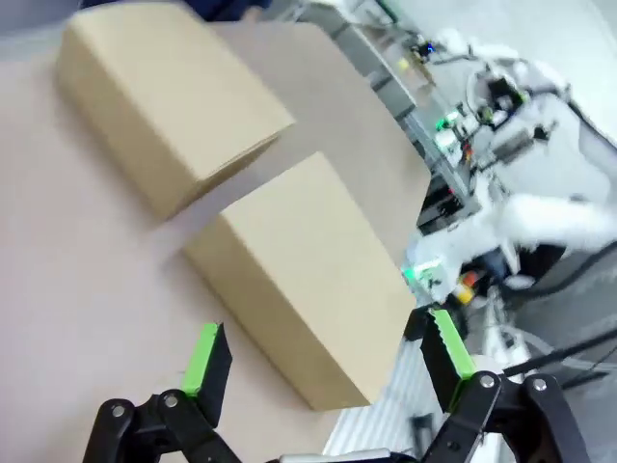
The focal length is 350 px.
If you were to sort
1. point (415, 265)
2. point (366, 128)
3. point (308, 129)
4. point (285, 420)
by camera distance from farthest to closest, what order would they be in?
point (415, 265) → point (366, 128) → point (308, 129) → point (285, 420)

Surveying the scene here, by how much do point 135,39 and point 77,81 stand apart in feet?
0.25

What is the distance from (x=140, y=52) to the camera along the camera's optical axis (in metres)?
0.29

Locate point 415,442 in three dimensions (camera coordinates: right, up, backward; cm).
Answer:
(25.1, -48.5, -70.1)

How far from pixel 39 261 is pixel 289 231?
0.797 feet

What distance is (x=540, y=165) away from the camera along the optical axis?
3.01m

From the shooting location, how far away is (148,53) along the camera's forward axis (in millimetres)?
303

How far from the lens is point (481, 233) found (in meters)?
0.87

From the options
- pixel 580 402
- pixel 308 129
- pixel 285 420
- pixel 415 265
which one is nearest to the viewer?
pixel 285 420

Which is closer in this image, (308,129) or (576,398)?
(308,129)

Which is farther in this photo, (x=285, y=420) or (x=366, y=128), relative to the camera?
(x=366, y=128)

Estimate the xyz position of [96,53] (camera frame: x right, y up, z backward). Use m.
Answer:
(-0.203, 0.175, -0.259)

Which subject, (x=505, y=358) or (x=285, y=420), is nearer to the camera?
(x=285, y=420)

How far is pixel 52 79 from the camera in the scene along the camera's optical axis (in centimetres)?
29.9

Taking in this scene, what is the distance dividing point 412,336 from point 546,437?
2.683 ft

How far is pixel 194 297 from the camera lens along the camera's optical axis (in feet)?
1.11

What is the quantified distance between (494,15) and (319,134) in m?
3.13

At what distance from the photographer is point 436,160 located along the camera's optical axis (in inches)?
70.71

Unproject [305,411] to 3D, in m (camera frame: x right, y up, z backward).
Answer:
(-0.004, -0.207, -0.380)

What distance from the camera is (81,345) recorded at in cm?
24.0

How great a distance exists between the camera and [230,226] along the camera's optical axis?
301 millimetres

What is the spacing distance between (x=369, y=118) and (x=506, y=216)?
436 mm

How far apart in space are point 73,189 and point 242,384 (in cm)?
26.2
